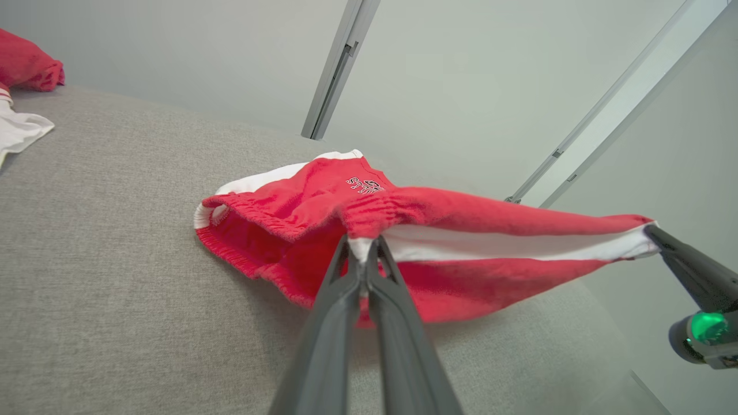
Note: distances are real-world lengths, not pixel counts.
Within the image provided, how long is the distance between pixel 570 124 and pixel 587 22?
15.67 inches

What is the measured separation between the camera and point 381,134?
0.867m

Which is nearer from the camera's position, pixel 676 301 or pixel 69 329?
pixel 69 329

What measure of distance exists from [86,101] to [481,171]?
45.12 inches

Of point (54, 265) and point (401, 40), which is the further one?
point (401, 40)

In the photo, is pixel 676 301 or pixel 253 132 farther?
pixel 676 301

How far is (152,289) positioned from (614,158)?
53.68 inches

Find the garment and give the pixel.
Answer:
[300, 219]

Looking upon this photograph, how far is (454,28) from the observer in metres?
0.716

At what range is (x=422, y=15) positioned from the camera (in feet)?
2.200

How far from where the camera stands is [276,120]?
0.717 m

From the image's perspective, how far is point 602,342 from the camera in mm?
403

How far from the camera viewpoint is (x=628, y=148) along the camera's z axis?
977mm

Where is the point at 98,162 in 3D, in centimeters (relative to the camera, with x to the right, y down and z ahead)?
(-23.2, -5.0, 23.2)

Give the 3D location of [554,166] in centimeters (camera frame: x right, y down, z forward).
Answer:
(78.8, -23.1, 119.2)

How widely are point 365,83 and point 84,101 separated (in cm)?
58.5

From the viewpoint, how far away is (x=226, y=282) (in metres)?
0.206

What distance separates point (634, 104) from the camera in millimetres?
945
